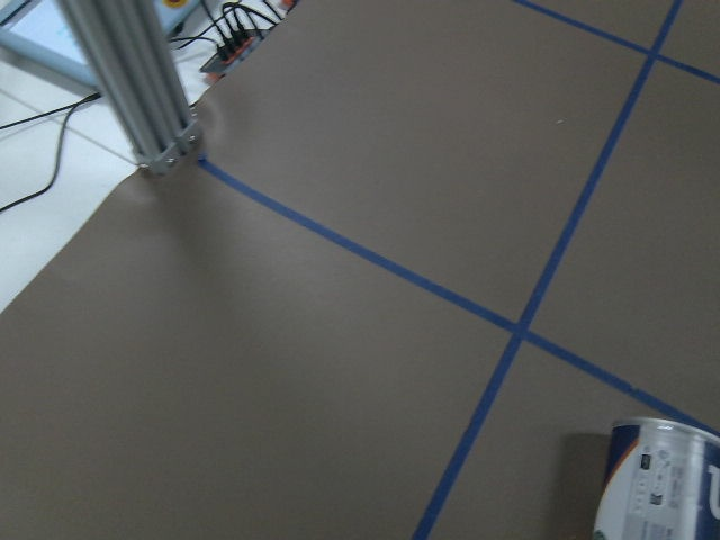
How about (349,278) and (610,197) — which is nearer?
(349,278)

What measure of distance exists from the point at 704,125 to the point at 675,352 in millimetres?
273

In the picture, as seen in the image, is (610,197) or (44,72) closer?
(610,197)

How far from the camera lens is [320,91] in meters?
0.571

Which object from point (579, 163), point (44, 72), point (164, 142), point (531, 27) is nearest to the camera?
point (164, 142)

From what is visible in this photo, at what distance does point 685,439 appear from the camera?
0.349 meters

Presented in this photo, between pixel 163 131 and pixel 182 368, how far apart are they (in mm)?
224

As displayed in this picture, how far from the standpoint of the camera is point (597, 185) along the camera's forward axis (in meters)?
0.526

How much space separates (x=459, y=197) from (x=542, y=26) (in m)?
0.272

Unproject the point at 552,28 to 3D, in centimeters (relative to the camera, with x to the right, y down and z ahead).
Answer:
(23.0, -29.0, 62.1)

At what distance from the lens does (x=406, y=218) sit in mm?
504

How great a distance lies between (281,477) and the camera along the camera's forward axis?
40.2cm

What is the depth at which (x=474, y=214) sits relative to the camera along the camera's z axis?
0.507m

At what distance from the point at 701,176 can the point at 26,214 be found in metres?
0.744

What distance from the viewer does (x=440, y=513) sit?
15.50 inches

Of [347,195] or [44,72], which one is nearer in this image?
[347,195]

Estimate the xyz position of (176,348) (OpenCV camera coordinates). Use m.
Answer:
(-0.156, 0.064, 0.443)

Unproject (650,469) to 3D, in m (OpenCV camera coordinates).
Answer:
(0.194, 0.132, 0.347)

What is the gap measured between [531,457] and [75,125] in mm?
651

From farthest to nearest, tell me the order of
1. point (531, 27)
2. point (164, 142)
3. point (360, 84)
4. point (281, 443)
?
point (531, 27), point (360, 84), point (164, 142), point (281, 443)

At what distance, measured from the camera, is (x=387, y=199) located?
1.682 feet

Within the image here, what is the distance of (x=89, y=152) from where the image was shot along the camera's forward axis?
0.648 metres

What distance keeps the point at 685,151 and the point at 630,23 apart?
0.193 m
